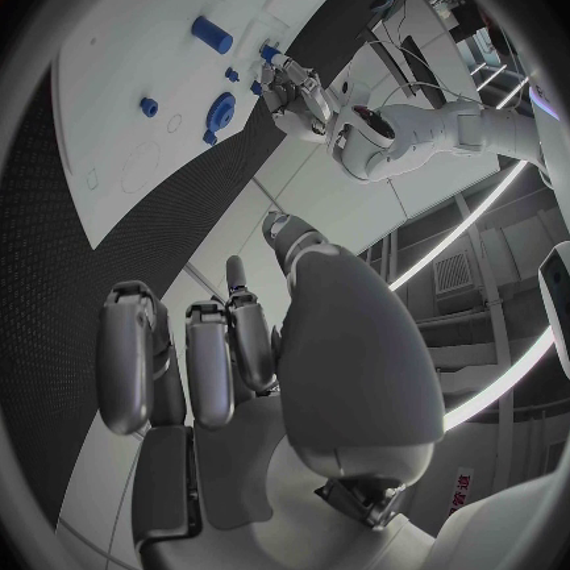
how about point column 154, row 242, is it farther than 20 inches from the camera Nope
From where this photo was taken, how far away is point column 252, row 98? Answer in a sentence. The distance between the camera and point column 252, row 98 comes out to 11.9 inches.
Can you tell how far point column 202, row 219 is from the camera? Answer in a sentence. The z-distance from the camera to point column 202, row 219 is 25.8 inches.
Guess how far point column 394, row 250 is from the lens. Answer in a sentence. Looking through the camera, point column 394, row 250 is about 127.4 inches away.
Compare the depth of point column 310, row 148 and point column 133, row 244; which is closer to the camera? Answer in a sentence. Between point column 310, row 148 and point column 133, row 244, the one more in the foreground is point column 133, row 244.
Could you estimate how far point column 146, row 231 is from the camera? Answer in a sentence. The depth of point column 146, row 231 is 11.3 inches.
